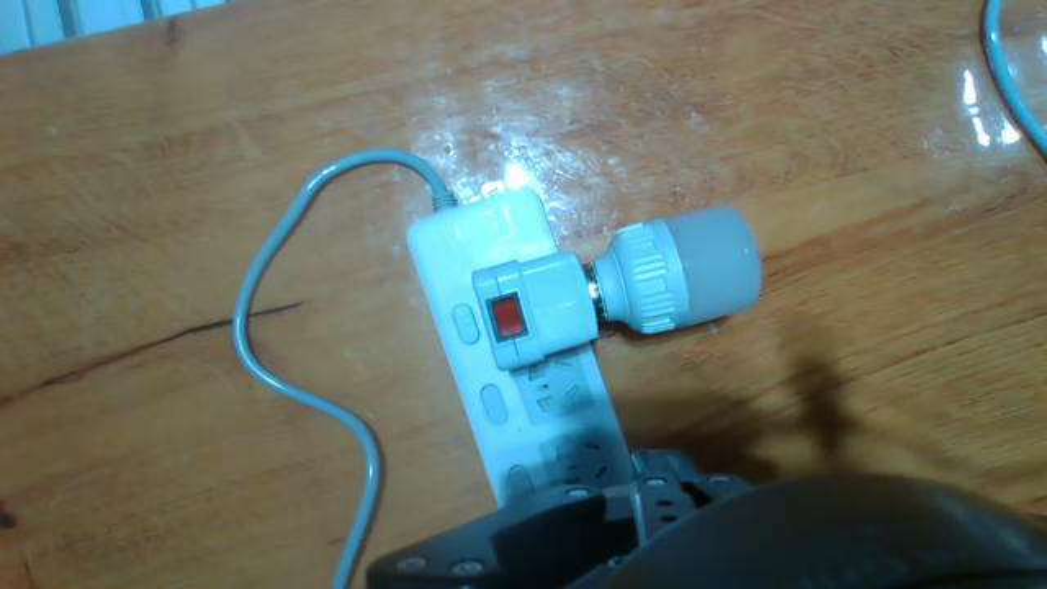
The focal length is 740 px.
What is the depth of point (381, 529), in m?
0.396
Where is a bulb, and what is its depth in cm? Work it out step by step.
Pixel: (674, 275)
Edges: (589, 290), (757, 254)
Apparent size = √((757 - 589)² + (290 - 254)²) = 172 px
Physical size ≈ 7.1 cm
Depth = focal length · physical size / apparent size = 740 · 7.1 / 172 = 30.5 cm
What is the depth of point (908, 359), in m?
0.394
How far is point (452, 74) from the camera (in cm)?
39.7
